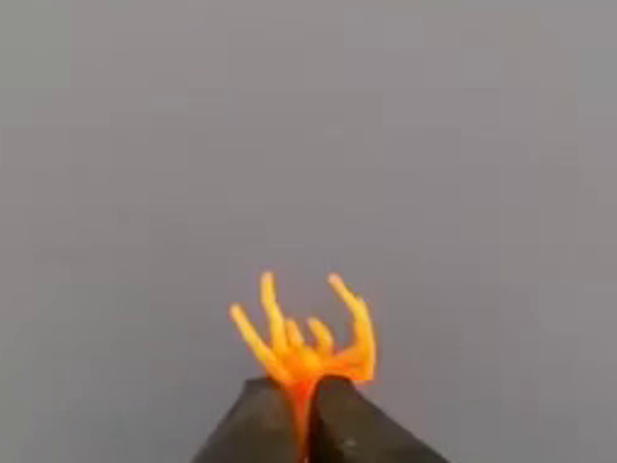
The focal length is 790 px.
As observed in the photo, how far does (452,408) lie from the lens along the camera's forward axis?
128mm

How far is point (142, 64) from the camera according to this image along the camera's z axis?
129 mm

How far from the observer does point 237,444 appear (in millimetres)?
81

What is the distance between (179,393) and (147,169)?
36 mm

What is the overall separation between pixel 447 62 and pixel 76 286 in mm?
71

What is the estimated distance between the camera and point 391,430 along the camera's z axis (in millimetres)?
87

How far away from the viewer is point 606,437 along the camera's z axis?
0.431ft

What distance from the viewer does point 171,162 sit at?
0.127 meters

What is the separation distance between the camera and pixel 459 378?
0.129 meters

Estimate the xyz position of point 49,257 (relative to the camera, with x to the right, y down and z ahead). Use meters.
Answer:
(-0.041, 0.004, 0.123)

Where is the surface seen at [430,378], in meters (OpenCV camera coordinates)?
(0.019, 0.024, 0.129)

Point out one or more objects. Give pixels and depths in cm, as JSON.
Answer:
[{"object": "tiny orange spider trinket", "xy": [306, 361], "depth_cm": 11.3}]

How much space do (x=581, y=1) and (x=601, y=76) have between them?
1.3cm

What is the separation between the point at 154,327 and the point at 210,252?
1.5cm

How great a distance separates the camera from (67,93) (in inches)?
4.98
